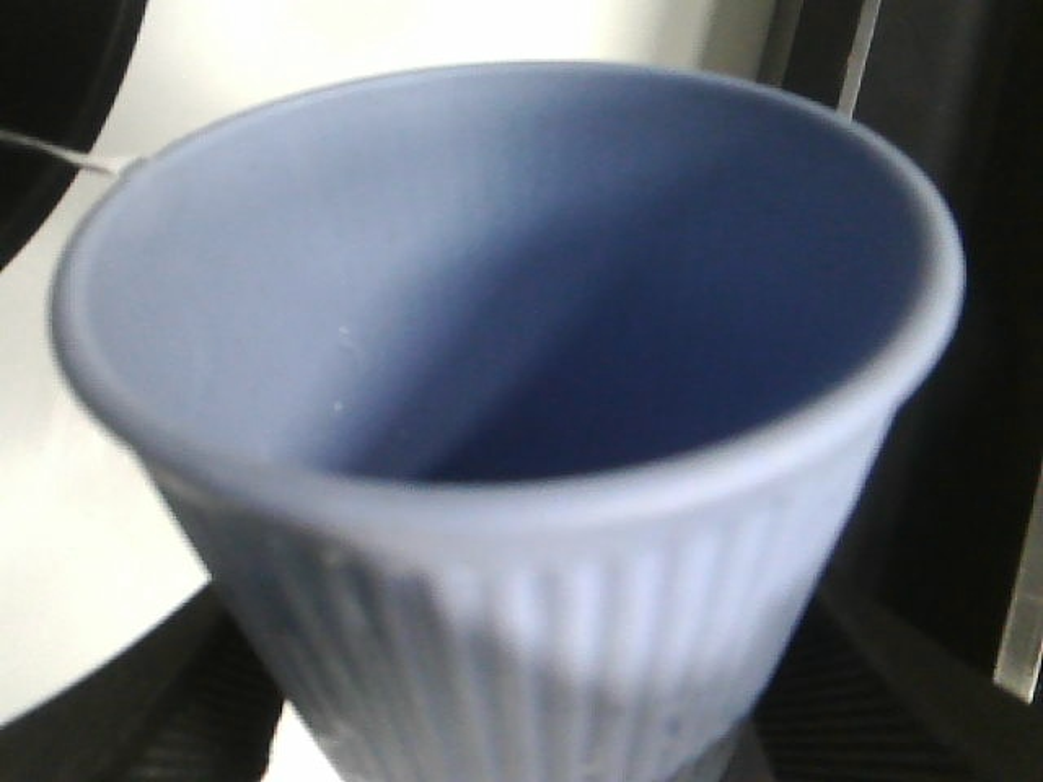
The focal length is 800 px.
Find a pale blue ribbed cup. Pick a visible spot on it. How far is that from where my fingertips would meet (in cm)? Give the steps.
Where the fingertips would meet: at (532, 590), depth ≈ 11.7 cm
Pale blue ribbed cup: at (506, 373), depth ≈ 13.5 cm
Ahead = object depth - fingertip depth = 13.5 - 11.7 = 1.8 cm
Right of the fingertips ≈ -0.4 cm
Down from the fingertips ≈ -3.2 cm
Total distance = √(ahead² + right² + down²) = √(1.8² + (-0.4)² + (-3.2)²) = 3.7 cm
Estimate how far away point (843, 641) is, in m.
0.085
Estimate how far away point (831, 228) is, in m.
0.089
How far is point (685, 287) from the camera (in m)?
0.116
